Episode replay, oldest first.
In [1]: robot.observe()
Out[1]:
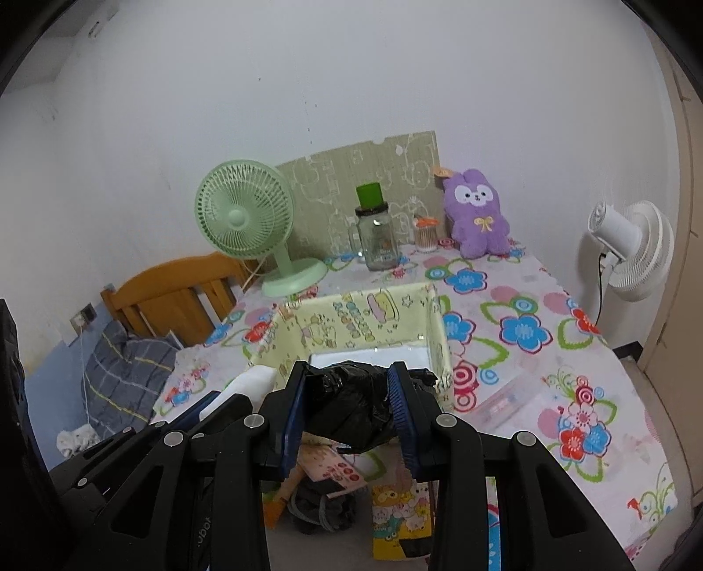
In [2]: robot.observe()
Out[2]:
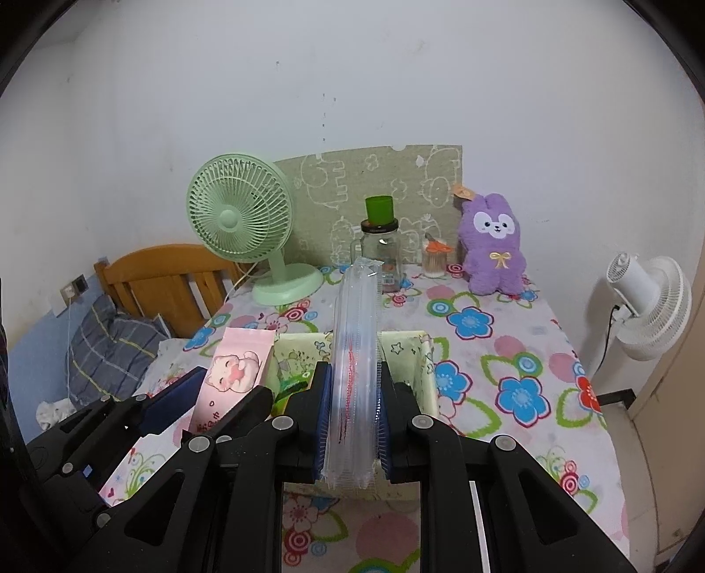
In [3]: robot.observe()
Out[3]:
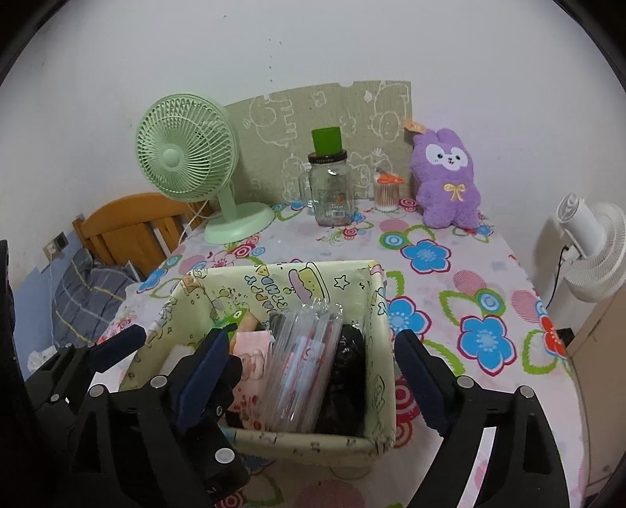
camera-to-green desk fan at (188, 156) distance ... 33.0 cm
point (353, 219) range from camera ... 46.5 cm
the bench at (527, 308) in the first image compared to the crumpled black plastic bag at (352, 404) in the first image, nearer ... the crumpled black plastic bag
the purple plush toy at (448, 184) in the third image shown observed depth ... 36.7 cm
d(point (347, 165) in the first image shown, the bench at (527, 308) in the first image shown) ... 51.2 cm
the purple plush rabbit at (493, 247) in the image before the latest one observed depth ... 46.1 cm
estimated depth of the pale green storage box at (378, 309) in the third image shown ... 16.0 cm
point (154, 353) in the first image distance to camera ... 81.8 cm
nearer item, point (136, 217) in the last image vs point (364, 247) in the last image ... point (364, 247) in the last image
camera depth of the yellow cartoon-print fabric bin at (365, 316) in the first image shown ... 33.7 cm
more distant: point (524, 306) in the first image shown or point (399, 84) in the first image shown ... point (399, 84) in the first image shown
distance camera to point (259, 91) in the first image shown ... 50.9 cm
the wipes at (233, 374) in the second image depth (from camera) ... 13.9 cm
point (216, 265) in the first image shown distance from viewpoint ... 75.9 cm
